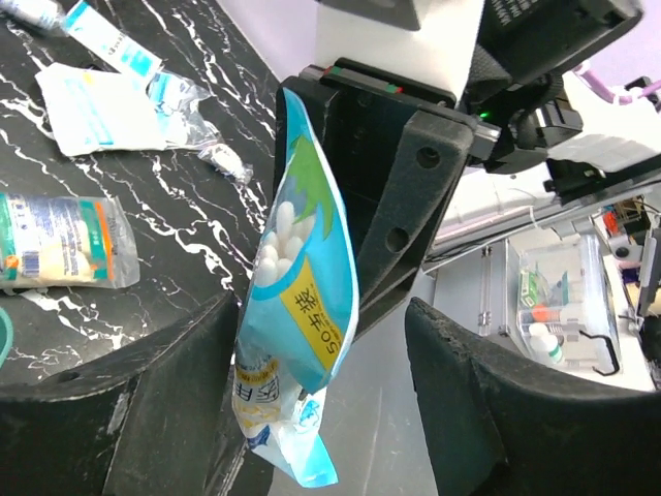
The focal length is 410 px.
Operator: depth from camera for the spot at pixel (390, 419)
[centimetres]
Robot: ~64.5 cm.
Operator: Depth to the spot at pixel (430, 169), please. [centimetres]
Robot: ~13.4 cm.
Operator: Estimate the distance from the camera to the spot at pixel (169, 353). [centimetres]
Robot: ~8.9 cm.
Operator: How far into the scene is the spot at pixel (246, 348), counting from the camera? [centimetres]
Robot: ~12.2 cm.
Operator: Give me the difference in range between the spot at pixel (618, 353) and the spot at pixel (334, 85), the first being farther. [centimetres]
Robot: ~56.5 cm.
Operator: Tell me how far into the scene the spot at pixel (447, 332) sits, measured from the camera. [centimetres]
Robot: ~10.4 cm.
